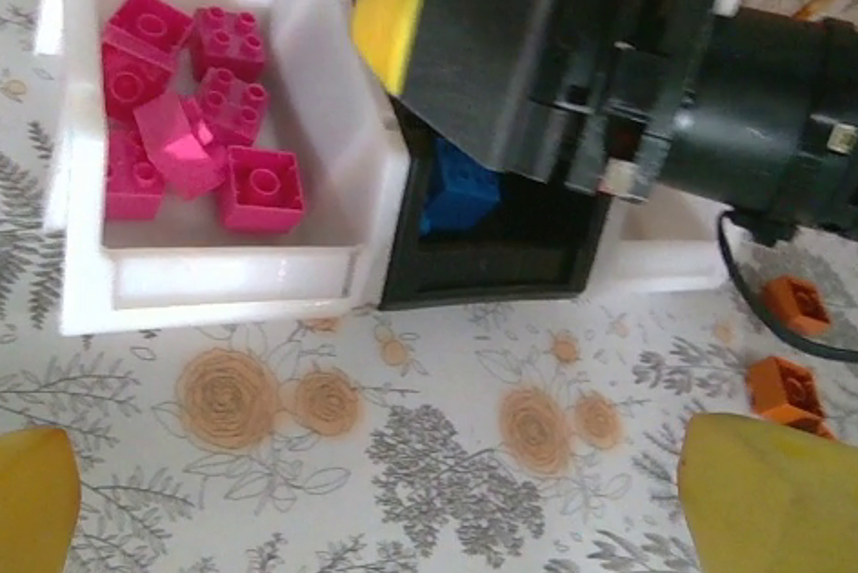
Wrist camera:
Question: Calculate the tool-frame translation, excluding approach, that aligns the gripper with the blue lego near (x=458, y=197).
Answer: right by 4.2 centimetres and down by 7.4 centimetres

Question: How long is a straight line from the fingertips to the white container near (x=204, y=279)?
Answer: 16.5 centimetres

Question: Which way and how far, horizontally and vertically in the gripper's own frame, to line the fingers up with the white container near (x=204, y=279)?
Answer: left by 5.8 centimetres and down by 6.2 centimetres

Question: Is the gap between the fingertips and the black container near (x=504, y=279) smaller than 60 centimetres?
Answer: yes

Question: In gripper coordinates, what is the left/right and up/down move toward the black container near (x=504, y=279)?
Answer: right by 6.1 centimetres and down by 10.3 centimetres

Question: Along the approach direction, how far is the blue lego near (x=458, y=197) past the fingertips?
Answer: 23.2 centimetres

